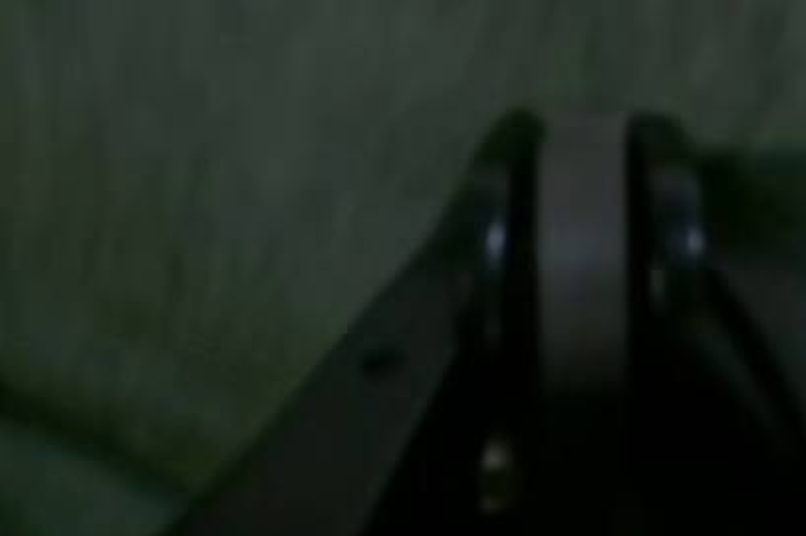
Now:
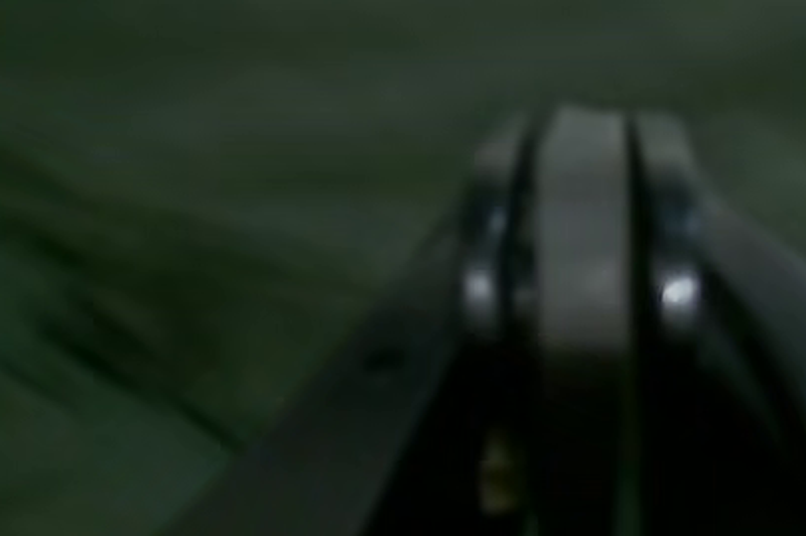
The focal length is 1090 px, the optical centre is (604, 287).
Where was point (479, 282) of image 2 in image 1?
on the gripper
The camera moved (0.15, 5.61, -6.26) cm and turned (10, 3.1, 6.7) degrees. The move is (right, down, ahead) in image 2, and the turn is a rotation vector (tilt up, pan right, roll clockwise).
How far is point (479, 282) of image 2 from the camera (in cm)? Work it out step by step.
In image 1: it moves with the camera, so can't triangulate
Depth by eye ~ 9.1 cm
